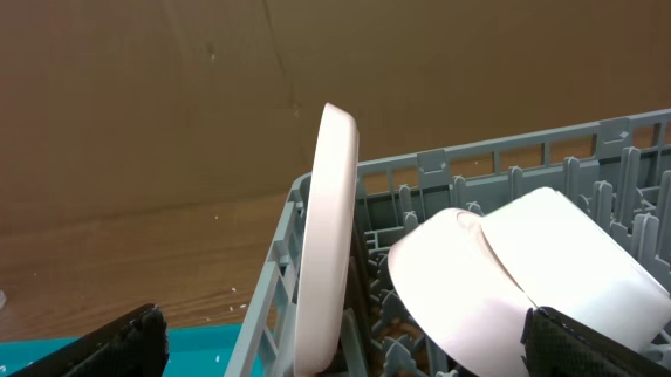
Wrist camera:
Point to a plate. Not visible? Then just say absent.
column 331, row 235

